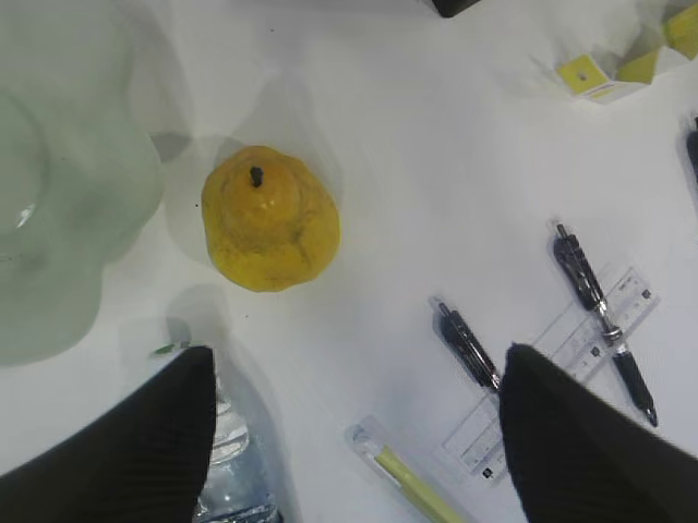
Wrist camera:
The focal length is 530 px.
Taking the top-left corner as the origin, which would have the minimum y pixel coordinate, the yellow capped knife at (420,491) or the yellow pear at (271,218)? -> the yellow pear
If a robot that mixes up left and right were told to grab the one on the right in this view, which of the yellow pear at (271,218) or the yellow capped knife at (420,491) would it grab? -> the yellow pear
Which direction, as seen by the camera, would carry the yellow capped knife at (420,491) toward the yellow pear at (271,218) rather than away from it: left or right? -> left
